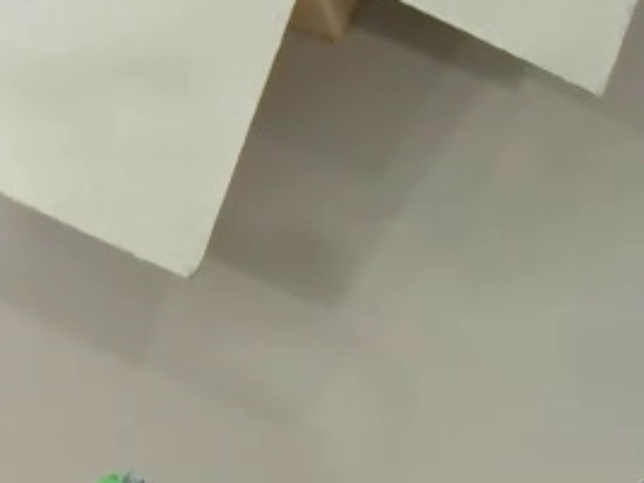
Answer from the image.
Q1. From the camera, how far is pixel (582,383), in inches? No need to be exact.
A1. About 16 in from the camera.

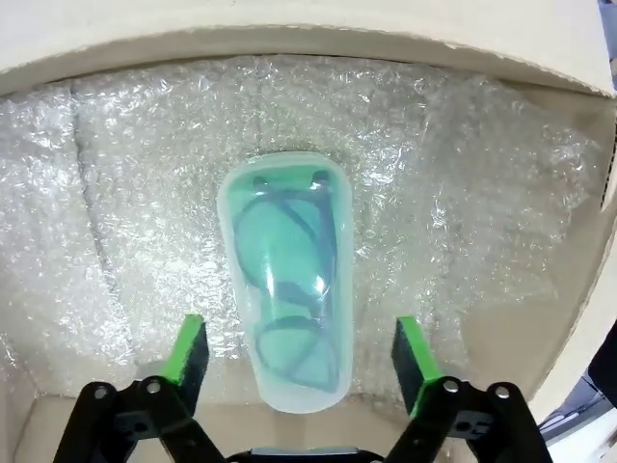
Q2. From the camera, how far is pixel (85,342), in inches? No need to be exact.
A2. About 8 in from the camera.

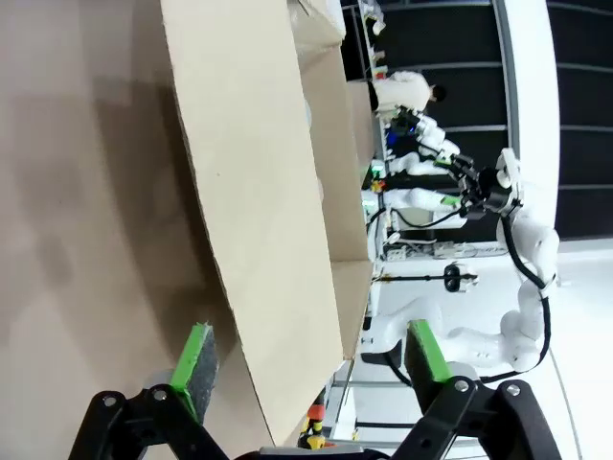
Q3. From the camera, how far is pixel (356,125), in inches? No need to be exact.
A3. About 83 in from the camera.

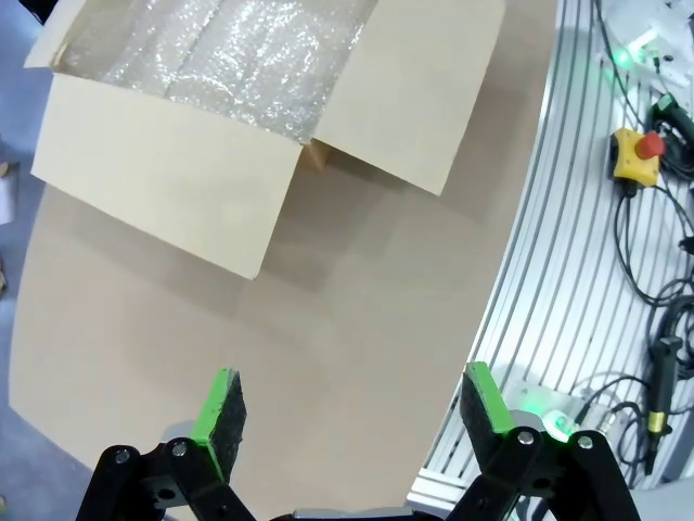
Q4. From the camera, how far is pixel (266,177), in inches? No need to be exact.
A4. About 13 in from the camera.

